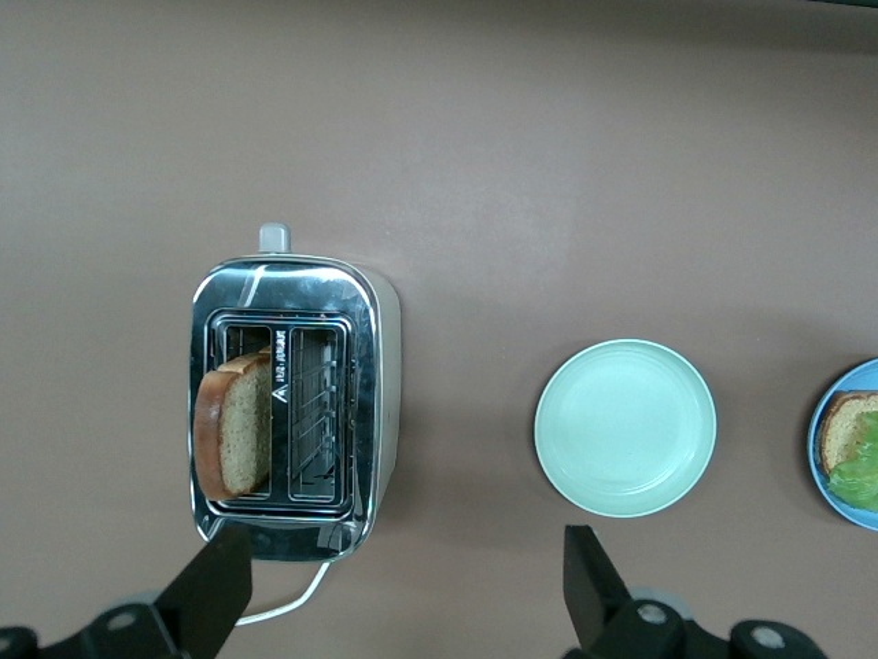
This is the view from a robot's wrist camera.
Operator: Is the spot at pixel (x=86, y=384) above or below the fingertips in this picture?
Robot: above
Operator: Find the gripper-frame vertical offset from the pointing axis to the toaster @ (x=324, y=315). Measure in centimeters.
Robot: up by 5.6 cm
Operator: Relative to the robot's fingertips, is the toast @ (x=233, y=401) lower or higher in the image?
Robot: higher
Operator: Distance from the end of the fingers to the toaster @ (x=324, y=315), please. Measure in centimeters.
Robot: 27.0 cm
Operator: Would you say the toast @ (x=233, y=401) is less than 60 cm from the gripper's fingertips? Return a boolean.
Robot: true
